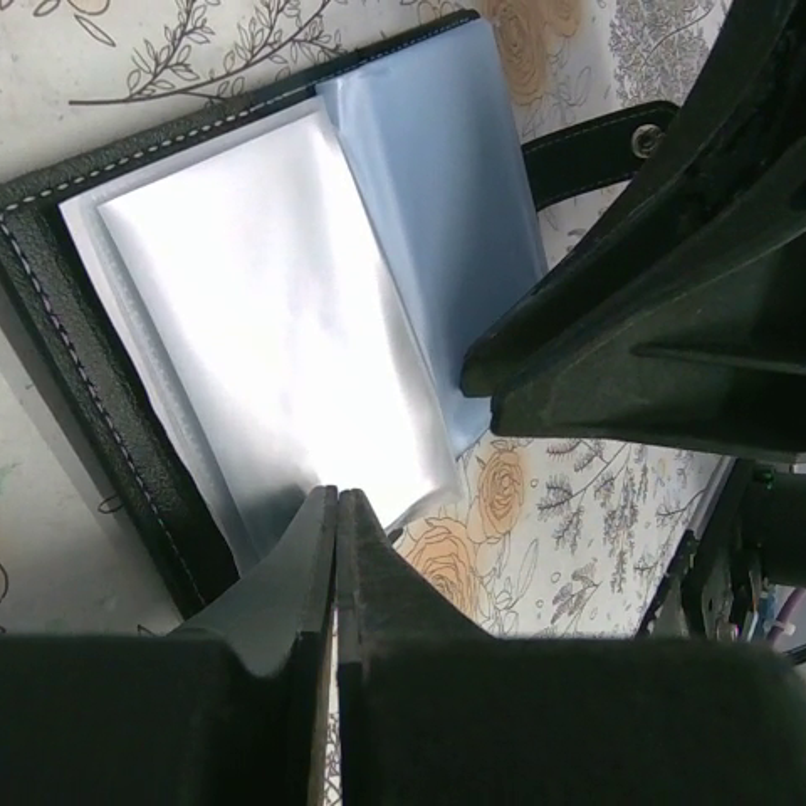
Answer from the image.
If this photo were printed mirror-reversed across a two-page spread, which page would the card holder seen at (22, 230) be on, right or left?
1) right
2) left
1
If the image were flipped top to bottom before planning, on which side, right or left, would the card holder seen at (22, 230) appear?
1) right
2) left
2
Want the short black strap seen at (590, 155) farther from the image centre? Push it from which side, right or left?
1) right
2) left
2
